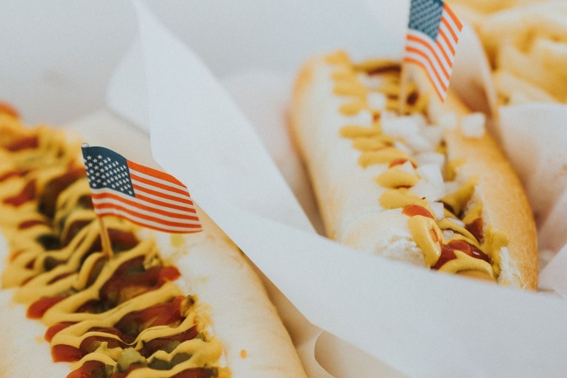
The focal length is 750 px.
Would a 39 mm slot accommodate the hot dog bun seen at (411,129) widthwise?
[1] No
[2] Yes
1
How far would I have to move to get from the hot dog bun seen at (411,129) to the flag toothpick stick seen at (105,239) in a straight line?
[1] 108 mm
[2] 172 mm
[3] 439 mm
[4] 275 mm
1
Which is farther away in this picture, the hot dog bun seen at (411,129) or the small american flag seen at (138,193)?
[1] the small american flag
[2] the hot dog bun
2
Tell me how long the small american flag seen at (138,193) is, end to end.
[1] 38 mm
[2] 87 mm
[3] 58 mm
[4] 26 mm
1
